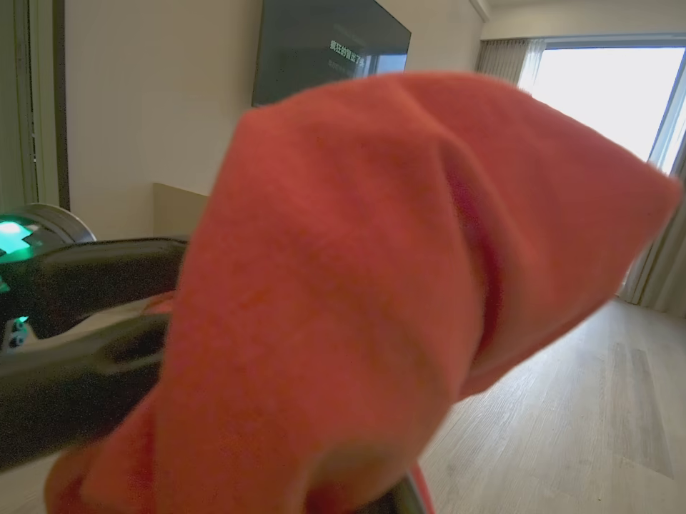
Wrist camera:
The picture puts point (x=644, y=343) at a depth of 198 centimeters.
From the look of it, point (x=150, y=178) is 132 centimeters from the camera.
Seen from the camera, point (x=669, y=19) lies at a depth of 261 centimeters.
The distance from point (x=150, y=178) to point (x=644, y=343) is 255 centimeters.
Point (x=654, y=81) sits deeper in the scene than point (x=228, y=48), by 140 centimeters.
